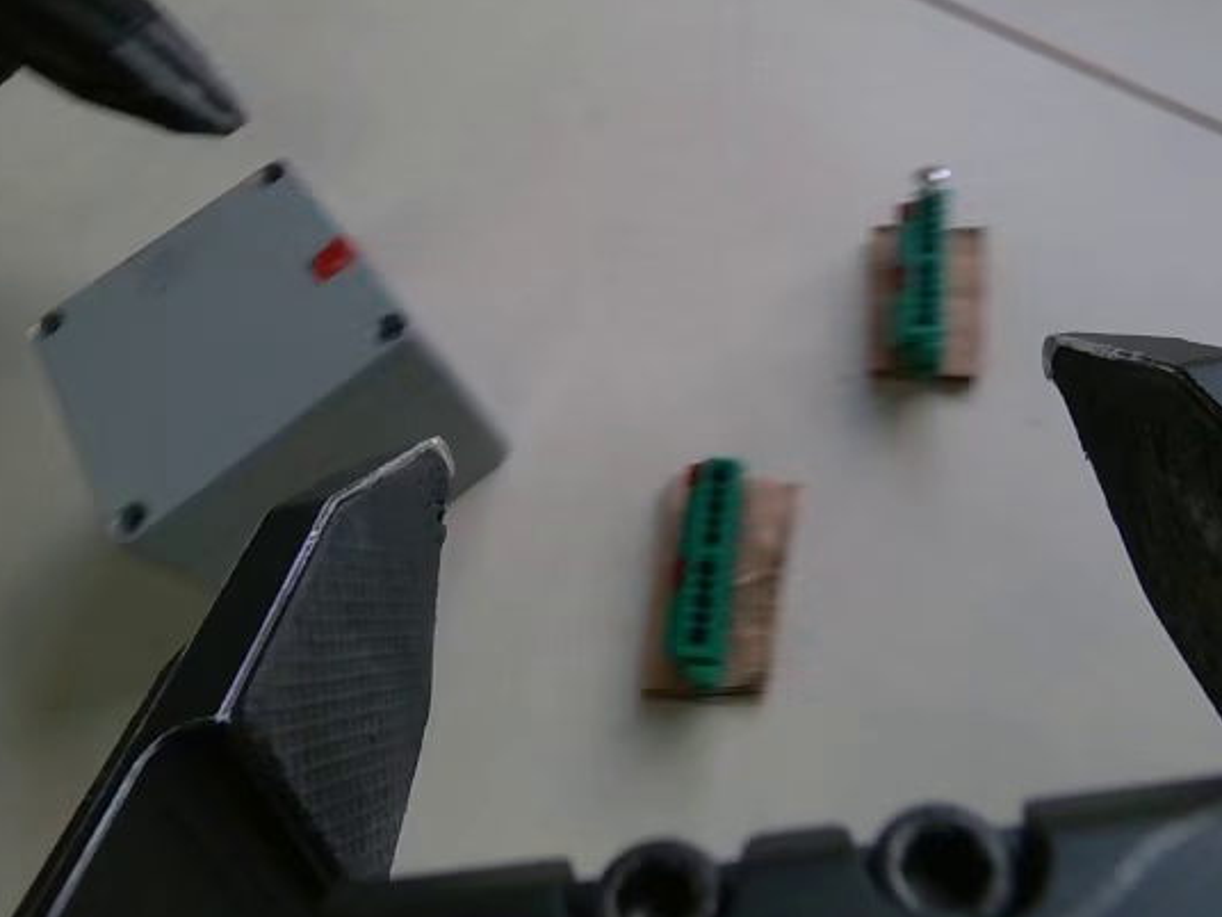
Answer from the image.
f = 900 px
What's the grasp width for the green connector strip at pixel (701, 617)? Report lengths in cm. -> 1.2cm
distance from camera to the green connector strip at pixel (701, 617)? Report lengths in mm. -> 186mm
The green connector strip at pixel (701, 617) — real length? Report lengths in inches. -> 1.9in
